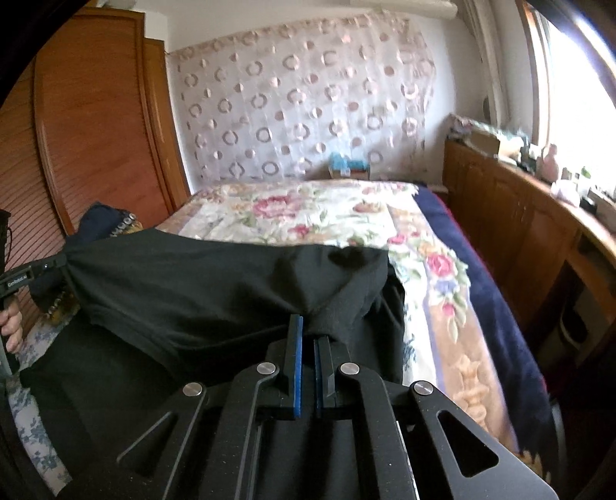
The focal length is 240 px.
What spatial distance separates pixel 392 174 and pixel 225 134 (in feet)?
4.811

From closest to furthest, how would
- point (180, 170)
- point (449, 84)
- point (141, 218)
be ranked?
1. point (141, 218)
2. point (449, 84)
3. point (180, 170)

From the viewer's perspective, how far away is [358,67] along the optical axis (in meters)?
1.358

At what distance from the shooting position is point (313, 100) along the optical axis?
5.169 ft

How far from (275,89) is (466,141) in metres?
1.484

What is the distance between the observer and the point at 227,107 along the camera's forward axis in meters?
1.621

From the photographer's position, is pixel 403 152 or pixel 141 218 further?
pixel 403 152

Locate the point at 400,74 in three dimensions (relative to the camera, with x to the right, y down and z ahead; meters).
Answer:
(0.688, -1.428, 1.336)

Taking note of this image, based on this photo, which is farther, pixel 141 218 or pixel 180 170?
pixel 180 170

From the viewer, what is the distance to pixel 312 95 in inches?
61.13

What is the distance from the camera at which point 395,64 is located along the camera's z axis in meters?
1.285

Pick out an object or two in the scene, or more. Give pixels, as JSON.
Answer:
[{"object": "floral bedspread", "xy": [308, 214]}, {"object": "wardrobe", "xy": [95, 114]}]

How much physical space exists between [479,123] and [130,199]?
87.80 inches

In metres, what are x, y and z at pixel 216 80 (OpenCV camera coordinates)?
(-0.770, -1.479, 1.452)

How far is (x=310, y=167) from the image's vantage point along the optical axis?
194.4 cm

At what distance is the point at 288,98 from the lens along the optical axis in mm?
1572

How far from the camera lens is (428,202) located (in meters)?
1.116

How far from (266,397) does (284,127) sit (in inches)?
79.57
